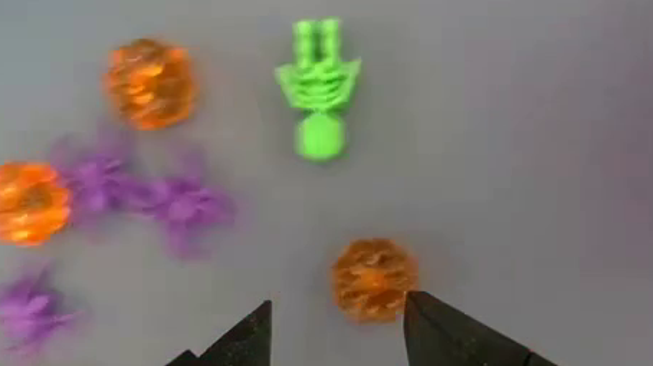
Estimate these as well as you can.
(1) Not the length, the width: how wide is the orange trinket in centimetres?
Solution: 2.3 centimetres.
(2) Depth reading at the orange trinket in centimetres?
Solution: 12.5 centimetres.
